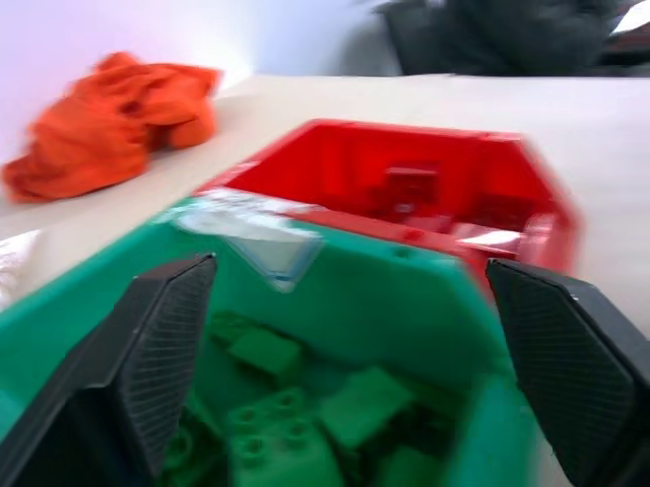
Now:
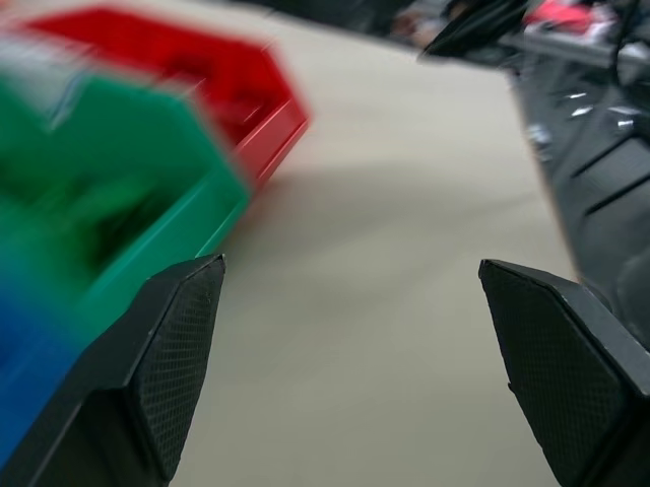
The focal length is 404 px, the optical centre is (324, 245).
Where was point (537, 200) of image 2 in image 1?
out of view
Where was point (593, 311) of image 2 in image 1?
on the gripper
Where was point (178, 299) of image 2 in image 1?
on the gripper
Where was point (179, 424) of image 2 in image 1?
on the gripper
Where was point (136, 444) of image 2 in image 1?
on the gripper
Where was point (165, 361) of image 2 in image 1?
on the gripper
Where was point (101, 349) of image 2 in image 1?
on the gripper
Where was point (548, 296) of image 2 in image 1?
on the gripper
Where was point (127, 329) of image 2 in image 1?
on the gripper
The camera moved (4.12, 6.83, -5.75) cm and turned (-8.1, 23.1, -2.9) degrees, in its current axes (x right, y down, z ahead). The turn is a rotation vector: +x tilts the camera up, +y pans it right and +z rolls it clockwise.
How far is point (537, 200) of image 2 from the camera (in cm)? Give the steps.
Match in image 1: out of view, so can't triangulate
Depth by eye ~ 32.2 cm
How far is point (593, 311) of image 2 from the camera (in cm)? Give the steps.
Match in image 1: it moves with the camera, so can't triangulate
Depth by eye ~ 6.8 cm
